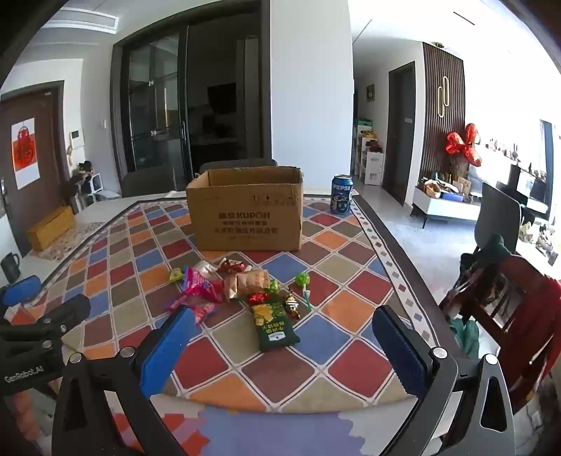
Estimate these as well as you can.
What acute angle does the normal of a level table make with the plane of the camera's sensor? 27 deg
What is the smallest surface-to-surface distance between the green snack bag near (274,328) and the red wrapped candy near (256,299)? 1.3 cm
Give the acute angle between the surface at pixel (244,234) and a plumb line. 5 deg
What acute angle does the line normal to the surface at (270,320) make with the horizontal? 86 deg
